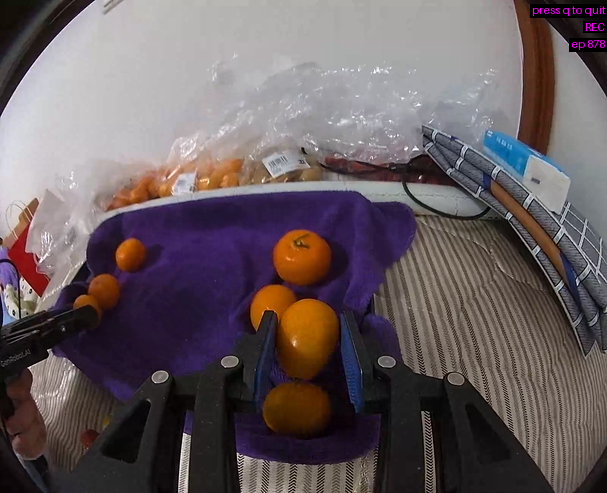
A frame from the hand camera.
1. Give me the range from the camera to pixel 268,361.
85 millimetres
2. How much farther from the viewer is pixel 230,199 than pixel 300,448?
154 millimetres
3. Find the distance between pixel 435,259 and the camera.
190 millimetres
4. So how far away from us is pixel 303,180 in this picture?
267 millimetres
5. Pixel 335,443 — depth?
78 millimetres
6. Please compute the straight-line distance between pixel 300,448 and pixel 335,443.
15 millimetres
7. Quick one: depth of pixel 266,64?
270 millimetres
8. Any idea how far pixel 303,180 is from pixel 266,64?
220 millimetres
